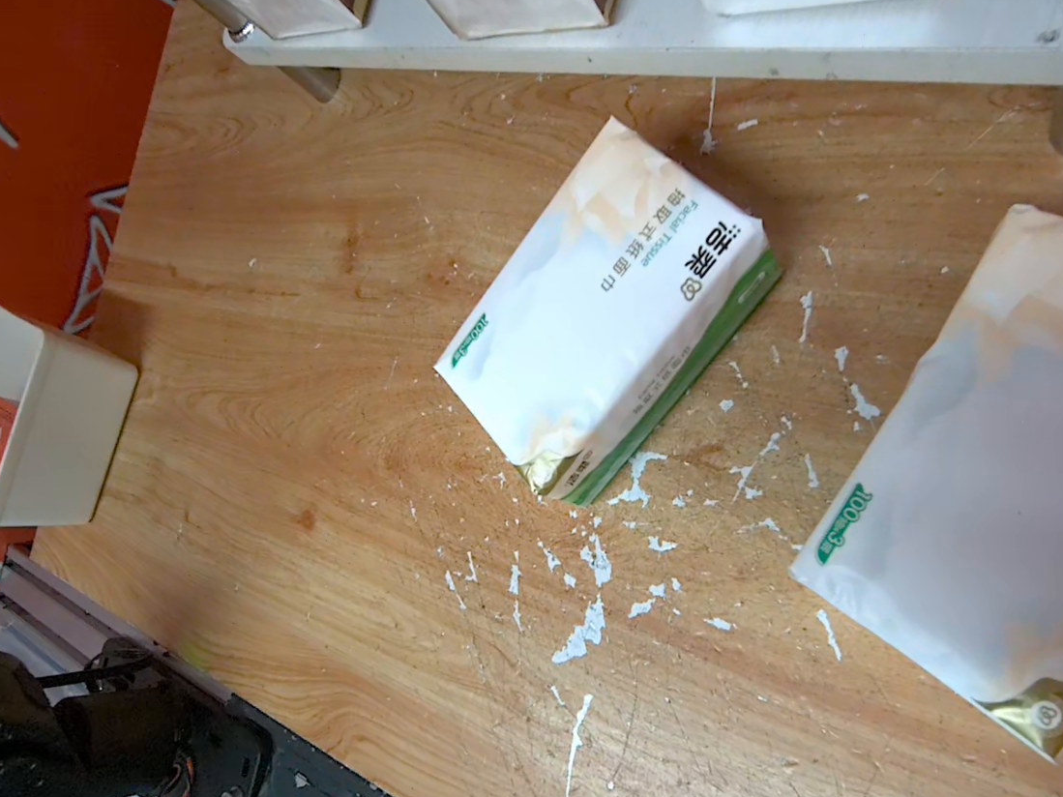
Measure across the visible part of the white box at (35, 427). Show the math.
Physical size: about 14.3 cm
Edge pixels: (4, 526), (65, 334)
Size in pixels = sqrt((65 - 4)^2 + (526 - 334)^2) = 201 px
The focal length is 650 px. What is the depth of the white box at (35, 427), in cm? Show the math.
Distance from the camera = focal length * physical size / size in pixels = 650 * 14.3 / 201 = 46.2 cm
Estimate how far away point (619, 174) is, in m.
0.277
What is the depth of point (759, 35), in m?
0.243
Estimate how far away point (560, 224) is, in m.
0.288
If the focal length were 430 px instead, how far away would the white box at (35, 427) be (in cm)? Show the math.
Distance from the camera = focal length * physical size / size in pixels = 430 * 14.3 / 201 = 30.6 cm
